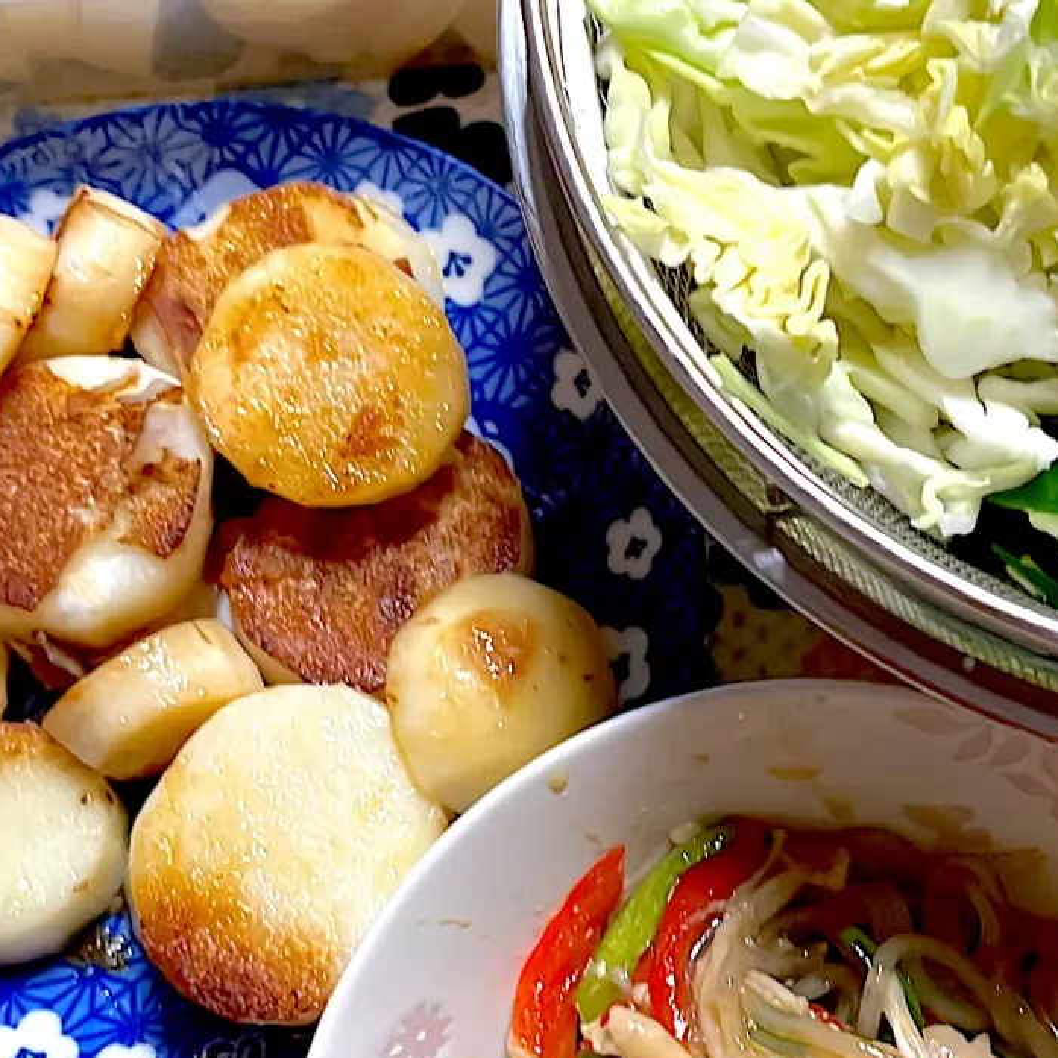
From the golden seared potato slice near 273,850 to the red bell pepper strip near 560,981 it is 0.052 m.
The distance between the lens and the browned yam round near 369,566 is 0.442 m.
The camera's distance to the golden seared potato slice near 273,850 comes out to 0.421 m.
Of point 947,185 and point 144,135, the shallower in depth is point 947,185.
